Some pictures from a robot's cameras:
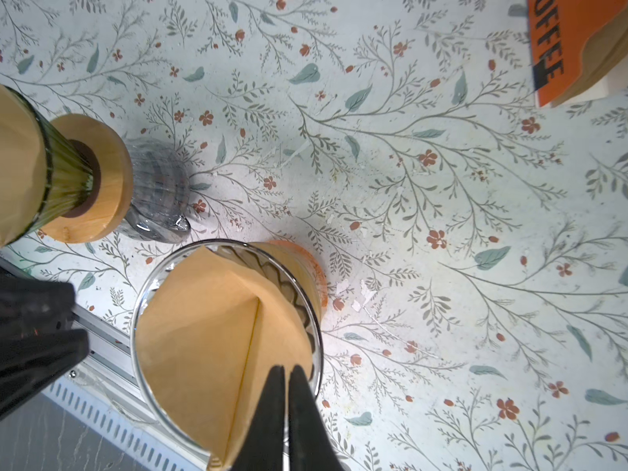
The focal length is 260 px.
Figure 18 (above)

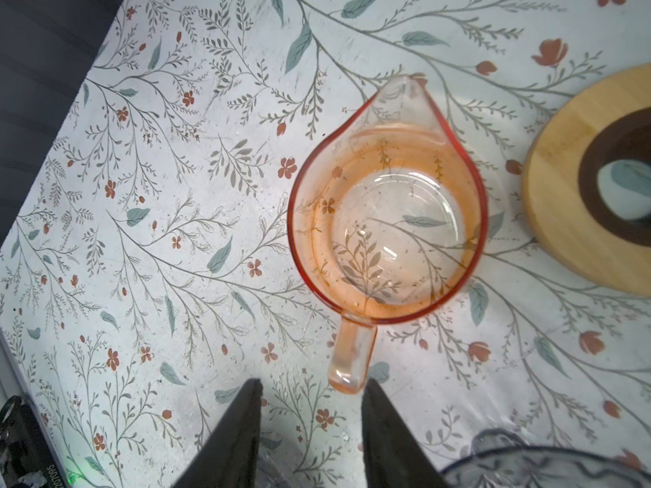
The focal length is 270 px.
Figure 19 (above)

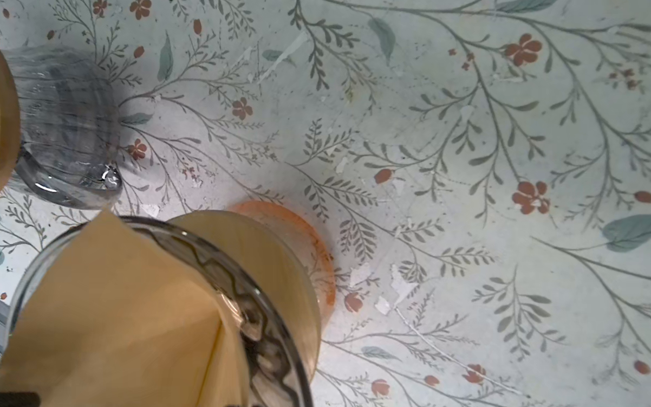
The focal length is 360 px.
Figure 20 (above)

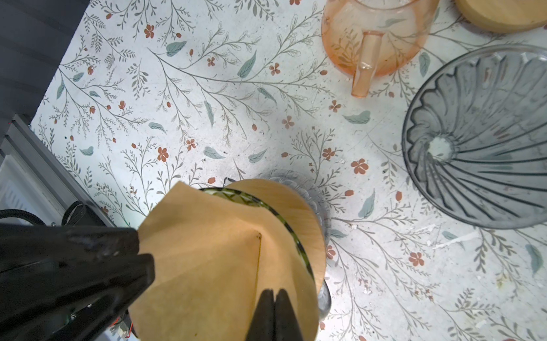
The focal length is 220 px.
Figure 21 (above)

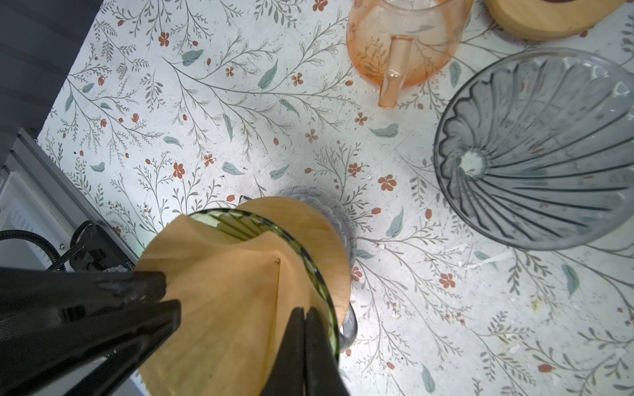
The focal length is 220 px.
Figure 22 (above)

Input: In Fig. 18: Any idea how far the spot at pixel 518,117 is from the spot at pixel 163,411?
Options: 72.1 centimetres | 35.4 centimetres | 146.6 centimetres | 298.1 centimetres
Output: 35.4 centimetres
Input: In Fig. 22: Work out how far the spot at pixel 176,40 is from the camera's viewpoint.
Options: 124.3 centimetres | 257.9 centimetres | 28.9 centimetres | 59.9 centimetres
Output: 28.9 centimetres
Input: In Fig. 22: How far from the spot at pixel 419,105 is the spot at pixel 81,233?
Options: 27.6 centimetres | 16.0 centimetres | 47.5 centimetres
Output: 47.5 centimetres
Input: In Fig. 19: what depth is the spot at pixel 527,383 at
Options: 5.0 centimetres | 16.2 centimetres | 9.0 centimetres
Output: 16.2 centimetres
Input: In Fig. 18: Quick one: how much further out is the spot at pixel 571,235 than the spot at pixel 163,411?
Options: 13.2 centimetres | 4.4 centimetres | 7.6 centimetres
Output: 13.2 centimetres
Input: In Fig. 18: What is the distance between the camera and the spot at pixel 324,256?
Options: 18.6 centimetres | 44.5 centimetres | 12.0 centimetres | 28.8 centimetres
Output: 28.8 centimetres
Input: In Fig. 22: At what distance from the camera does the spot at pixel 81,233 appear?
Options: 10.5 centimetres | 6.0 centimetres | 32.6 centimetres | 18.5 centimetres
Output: 32.6 centimetres
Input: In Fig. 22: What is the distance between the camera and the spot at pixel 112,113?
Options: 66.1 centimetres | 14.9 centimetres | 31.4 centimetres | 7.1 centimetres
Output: 31.4 centimetres
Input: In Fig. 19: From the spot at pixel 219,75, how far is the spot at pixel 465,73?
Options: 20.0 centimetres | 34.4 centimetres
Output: 20.0 centimetres
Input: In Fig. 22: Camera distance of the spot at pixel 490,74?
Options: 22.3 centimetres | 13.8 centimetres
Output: 13.8 centimetres
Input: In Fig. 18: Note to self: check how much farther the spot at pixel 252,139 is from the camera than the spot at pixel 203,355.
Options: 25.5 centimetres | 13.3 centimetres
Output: 13.3 centimetres
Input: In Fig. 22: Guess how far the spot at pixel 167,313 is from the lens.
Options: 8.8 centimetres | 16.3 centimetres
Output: 8.8 centimetres
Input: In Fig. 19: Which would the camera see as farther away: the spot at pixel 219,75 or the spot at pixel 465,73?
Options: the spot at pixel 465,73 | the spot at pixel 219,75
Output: the spot at pixel 219,75
